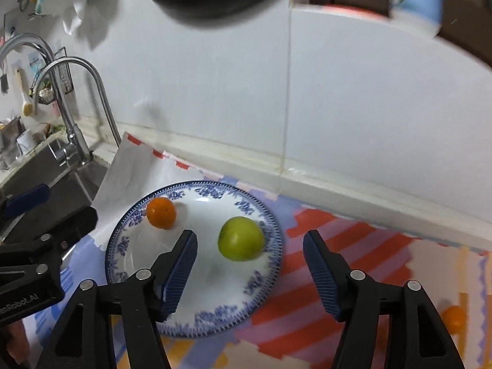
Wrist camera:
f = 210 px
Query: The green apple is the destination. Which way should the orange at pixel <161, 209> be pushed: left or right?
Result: Right.
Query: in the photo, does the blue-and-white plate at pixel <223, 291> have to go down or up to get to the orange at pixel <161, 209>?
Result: Up.
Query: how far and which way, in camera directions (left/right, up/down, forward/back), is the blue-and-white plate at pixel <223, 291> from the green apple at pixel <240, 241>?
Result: 1.7cm left, 5.3cm down and 1.3cm back.
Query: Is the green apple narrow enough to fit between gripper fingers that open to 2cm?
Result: No.
